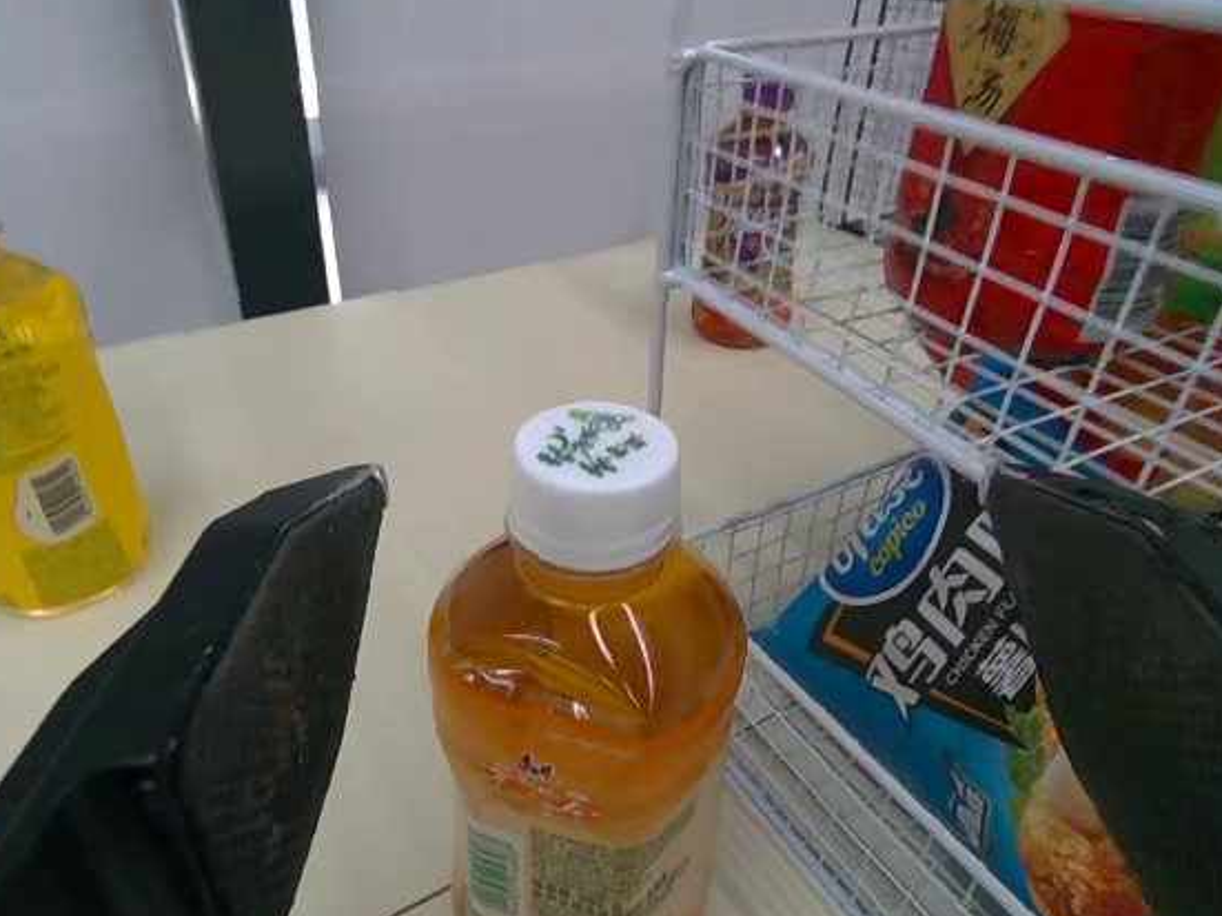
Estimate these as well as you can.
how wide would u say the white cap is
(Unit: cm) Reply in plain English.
The white cap: about 2.9 cm.
